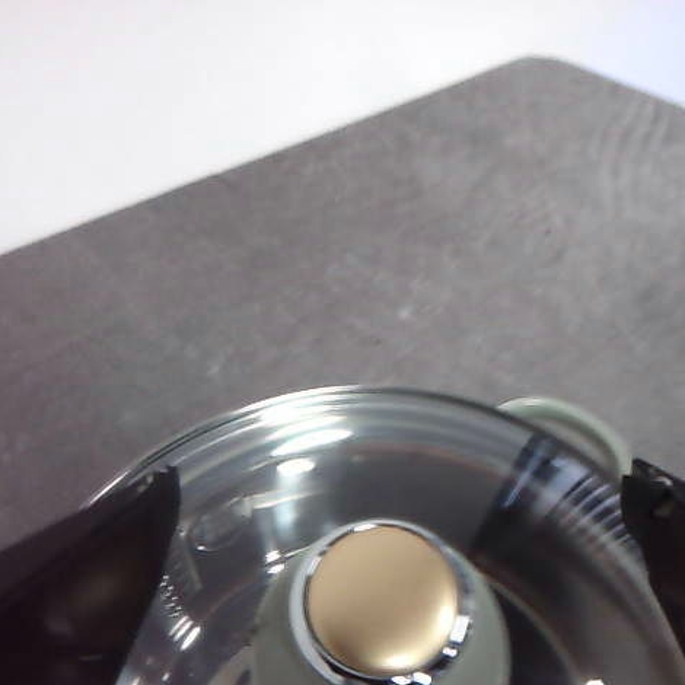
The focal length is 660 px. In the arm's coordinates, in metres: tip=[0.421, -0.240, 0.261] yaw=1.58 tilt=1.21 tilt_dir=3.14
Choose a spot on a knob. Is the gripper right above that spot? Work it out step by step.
Knob: pixel (381, 601)
Where the gripper would land: (400, 622)
Offset right in the image ≈ -0.005 m
Offset up in the image ≈ 0.006 m
Image right, in the arm's axes = (cos(yaw), sin(yaw)) = (cos(1.58), sin(1.58)) = (-0.009, 1.000)
Image up, in the arm's axes = (-sin(yaw), cos(yaw)) = (-1.000, -0.009)
Move = offset right × image right + offset up × image up = -0.005 × (-0.009, 1.000) + 0.006 × (-1.000, -0.009) = (-0.006, -0.005) m
New position = tip + move = (0.421, -0.240) + (-0.006, -0.005) = (0.415, -0.245) m
Distance to move = √((-0.006)² + (-0.005)²) = 0.008 m
Lined up (within 0.02 m)? 0.008 < 0.02, so yes
